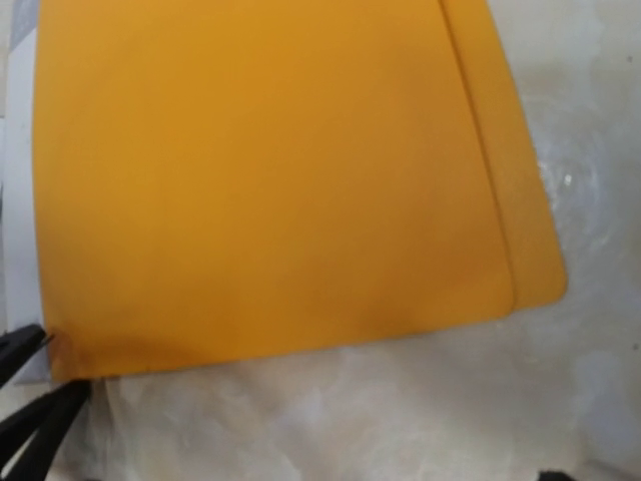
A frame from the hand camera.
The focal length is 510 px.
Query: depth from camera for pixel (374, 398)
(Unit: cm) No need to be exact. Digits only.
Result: 14
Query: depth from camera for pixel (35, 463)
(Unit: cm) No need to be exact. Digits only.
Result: 18
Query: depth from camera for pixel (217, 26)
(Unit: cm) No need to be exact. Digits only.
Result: 18
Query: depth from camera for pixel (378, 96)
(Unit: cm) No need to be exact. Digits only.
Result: 14
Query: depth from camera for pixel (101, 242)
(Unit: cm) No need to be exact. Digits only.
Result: 20
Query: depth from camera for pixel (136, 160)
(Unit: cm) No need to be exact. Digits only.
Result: 19
